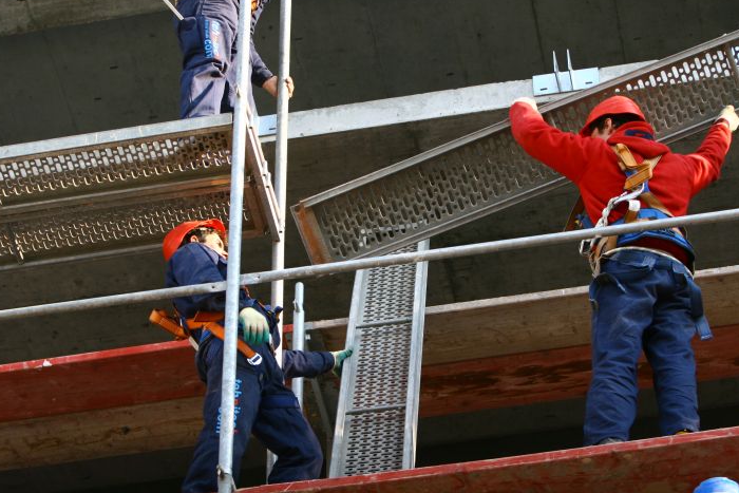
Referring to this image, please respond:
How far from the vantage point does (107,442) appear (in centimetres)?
1801

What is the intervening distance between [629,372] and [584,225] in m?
1.95

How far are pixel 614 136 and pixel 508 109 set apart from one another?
3.77 metres

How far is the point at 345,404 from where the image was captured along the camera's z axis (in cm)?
1490

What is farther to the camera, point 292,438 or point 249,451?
point 249,451

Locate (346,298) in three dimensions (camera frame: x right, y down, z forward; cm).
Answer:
(-17, 38, 2154)

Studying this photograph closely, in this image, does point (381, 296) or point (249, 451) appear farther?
point (249, 451)

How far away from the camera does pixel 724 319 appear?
1677 centimetres

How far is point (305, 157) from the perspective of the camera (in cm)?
1886

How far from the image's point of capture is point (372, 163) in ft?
62.6

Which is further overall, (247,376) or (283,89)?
(283,89)

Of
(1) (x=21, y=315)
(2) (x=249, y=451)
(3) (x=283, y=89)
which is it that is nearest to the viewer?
(1) (x=21, y=315)

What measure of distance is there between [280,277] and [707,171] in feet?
8.80

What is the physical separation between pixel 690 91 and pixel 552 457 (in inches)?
236

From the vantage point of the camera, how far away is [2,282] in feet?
67.9

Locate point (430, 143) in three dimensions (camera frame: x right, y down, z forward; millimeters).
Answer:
(389, -664, 18839)

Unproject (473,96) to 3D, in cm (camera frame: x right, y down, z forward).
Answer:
(65, -94, 1836)

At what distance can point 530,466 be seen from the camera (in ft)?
37.5

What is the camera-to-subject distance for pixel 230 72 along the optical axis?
17889 millimetres

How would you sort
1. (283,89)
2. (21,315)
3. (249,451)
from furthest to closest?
(249,451) → (283,89) → (21,315)

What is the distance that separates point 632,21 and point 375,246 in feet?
22.6

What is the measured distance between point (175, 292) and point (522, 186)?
458cm

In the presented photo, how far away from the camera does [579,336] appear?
55.1 ft
